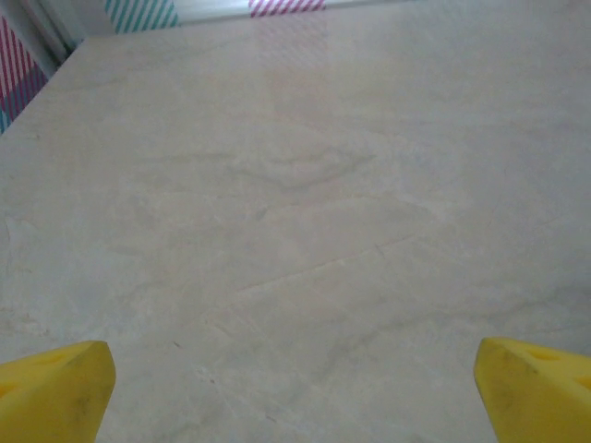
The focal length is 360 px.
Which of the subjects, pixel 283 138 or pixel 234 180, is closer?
pixel 234 180

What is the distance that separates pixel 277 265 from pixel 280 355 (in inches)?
1.95

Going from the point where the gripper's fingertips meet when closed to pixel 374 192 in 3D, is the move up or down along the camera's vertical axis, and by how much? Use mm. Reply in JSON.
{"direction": "up", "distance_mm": 54}

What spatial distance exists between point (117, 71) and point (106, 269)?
24.8 cm

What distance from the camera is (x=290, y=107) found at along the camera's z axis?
0.29m

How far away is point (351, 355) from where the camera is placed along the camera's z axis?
0.17 metres

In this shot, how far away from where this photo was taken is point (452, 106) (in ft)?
0.86

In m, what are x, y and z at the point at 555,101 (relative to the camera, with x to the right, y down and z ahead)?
(0.186, -0.085, 0.251)

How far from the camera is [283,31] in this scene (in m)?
0.37

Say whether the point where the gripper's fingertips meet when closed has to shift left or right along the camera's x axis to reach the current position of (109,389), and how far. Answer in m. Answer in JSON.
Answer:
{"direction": "left", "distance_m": 0.047}

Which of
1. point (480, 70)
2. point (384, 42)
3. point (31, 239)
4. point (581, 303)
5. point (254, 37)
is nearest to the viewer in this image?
point (581, 303)

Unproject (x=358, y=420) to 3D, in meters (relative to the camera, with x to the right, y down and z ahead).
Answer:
(0.028, 0.082, 0.149)

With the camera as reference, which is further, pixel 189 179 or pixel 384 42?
pixel 384 42

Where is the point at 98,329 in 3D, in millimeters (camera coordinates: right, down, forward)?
(-102, 57, 191)

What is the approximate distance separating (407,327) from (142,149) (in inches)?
9.08

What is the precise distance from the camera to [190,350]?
0.18m

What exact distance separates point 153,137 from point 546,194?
0.28 meters

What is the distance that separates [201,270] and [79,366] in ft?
0.41

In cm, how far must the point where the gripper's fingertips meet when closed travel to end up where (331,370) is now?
7.9

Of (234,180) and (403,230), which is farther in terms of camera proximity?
(234,180)

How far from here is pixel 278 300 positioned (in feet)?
0.61

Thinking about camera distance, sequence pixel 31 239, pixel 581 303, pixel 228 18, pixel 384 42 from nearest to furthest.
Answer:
pixel 581 303 → pixel 31 239 → pixel 384 42 → pixel 228 18

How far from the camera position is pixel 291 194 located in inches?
9.12

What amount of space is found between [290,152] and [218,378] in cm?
15.4

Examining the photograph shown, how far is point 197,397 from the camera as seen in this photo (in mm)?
163

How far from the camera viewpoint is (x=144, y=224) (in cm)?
23.3

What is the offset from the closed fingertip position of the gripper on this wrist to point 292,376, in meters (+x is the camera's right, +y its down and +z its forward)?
(0.000, 0.034, 0.071)
